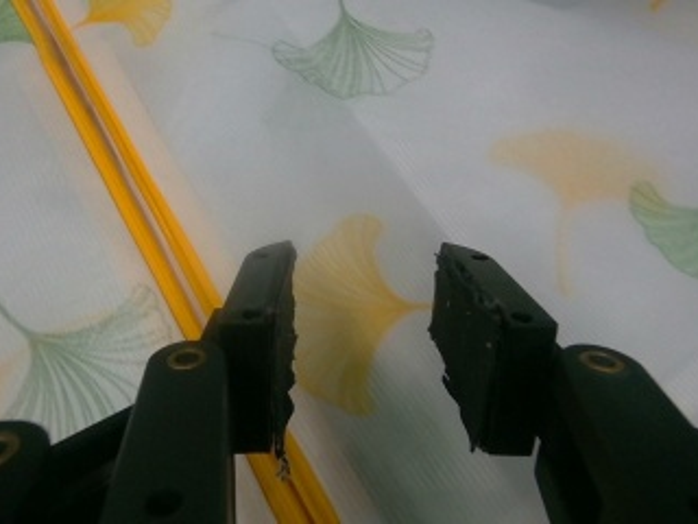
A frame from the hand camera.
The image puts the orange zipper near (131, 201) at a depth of 5.6 inches.
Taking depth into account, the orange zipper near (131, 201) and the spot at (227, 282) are 1.6 inches apart.
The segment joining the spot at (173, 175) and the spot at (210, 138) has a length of 0.7 inches.
